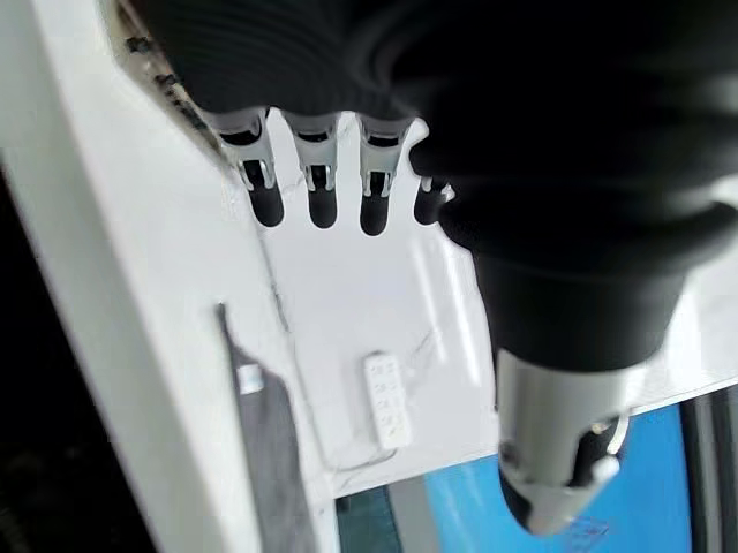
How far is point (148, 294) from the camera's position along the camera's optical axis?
0.23 metres

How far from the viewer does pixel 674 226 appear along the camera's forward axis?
0.155ft

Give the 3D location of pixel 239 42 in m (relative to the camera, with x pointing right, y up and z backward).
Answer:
(-0.023, 0.044, -0.062)

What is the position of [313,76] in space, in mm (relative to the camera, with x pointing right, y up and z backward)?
(-11, 41, -66)

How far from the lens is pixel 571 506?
0.08 m

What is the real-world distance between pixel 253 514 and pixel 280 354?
0.38 m

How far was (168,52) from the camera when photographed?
0.229 feet

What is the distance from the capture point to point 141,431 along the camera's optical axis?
0.21 metres

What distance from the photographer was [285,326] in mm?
775

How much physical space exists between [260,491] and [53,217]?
27.5 centimetres

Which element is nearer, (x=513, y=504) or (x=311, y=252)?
(x=513, y=504)

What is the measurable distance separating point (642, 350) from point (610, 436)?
0.02m

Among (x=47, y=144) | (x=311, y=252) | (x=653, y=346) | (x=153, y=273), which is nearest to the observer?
(x=653, y=346)

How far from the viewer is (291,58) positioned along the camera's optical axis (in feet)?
0.21

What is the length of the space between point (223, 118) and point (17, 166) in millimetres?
161

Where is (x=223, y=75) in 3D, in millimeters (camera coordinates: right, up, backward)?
(-30, 44, -71)

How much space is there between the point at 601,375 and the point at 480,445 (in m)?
0.91

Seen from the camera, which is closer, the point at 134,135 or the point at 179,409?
the point at 179,409

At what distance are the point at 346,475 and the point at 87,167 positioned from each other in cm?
80.2

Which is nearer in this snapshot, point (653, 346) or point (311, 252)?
point (653, 346)

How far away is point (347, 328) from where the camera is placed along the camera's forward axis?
2.621 feet

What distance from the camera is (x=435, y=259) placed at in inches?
31.93

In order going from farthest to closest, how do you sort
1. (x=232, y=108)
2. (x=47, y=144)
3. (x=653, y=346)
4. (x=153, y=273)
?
(x=153, y=273)
(x=47, y=144)
(x=232, y=108)
(x=653, y=346)
